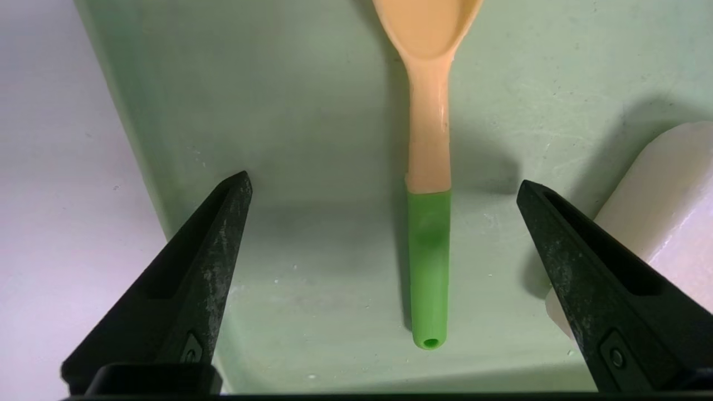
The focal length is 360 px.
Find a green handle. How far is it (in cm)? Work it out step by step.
Position in the image: (428, 223)
Edges: (408, 270), (448, 270)
Size in pixels = 448 - 408 = 40 px
Real size ≈ 1.3 cm
Distance = focal length · real size / size in pixels = 360 · 1.3 / 40 = 11.7 cm
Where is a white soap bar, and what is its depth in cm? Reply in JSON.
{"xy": [657, 184], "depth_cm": 10.9}
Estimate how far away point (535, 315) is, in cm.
14.4
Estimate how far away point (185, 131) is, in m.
0.104
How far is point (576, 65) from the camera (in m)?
0.099
